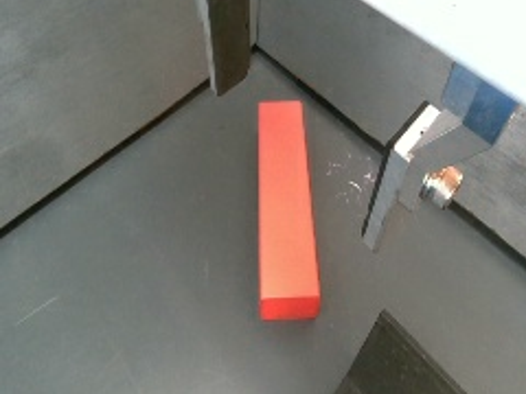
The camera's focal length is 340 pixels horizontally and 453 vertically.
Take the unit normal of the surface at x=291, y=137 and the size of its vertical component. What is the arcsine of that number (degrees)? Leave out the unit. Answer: 89
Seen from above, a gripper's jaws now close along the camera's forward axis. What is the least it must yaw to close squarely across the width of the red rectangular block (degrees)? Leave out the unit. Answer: 89
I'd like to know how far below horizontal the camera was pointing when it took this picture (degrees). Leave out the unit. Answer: 50
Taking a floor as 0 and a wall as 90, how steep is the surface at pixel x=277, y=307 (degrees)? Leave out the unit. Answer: 84
